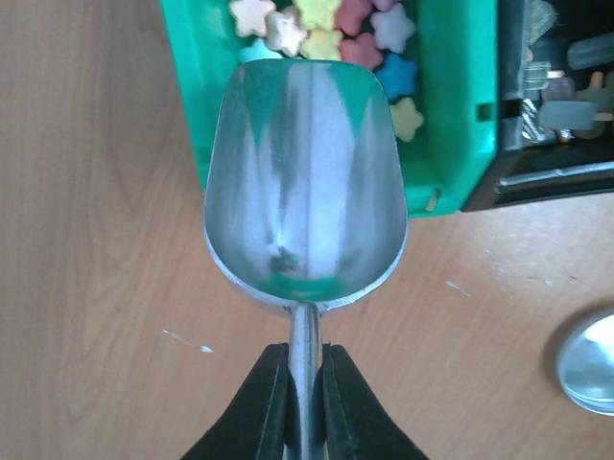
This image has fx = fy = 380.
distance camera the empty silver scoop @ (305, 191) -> about 110 millimeters
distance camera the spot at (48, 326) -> about 285 millimeters
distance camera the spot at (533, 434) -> about 291 millimeters
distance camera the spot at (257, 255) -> about 101 millimeters
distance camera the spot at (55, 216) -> about 254 millimeters
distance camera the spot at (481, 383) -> about 279 millimeters
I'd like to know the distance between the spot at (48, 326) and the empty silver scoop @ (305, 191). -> about 276 millimeters
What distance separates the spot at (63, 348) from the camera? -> about 290 millimeters
